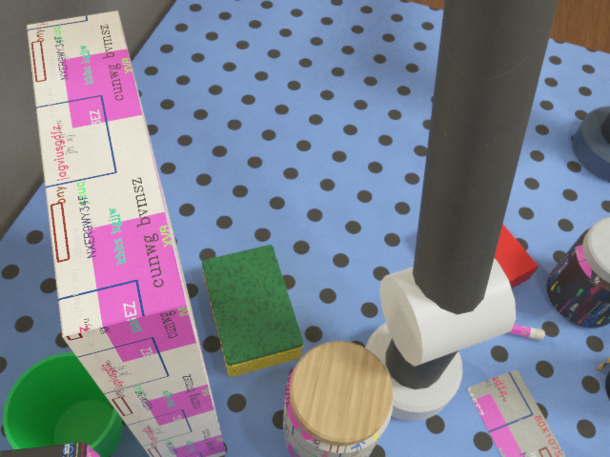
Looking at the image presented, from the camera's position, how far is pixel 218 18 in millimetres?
830

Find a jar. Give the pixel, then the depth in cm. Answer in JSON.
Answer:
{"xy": [336, 402], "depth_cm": 44.5}

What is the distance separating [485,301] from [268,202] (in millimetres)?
310

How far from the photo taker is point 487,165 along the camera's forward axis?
32.9 centimetres

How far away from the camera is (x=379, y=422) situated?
43.9cm

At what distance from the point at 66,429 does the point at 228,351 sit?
153mm

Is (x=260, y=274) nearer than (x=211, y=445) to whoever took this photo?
No

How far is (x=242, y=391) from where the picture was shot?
0.562 metres

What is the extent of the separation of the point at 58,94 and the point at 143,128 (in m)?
0.054

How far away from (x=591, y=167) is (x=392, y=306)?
0.389 metres

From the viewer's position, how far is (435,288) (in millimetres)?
407

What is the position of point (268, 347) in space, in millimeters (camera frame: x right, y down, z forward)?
(-32, 105, 548)

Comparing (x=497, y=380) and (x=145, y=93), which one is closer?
(x=497, y=380)

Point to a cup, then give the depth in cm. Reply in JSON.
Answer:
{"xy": [60, 407], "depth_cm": 53.4}

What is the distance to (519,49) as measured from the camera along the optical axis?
28.3 cm

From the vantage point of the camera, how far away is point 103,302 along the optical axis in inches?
10.96

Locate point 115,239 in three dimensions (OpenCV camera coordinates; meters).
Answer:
(-0.090, 0.005, 0.296)

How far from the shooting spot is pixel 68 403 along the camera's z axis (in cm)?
53.9

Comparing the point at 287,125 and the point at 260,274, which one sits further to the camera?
the point at 287,125
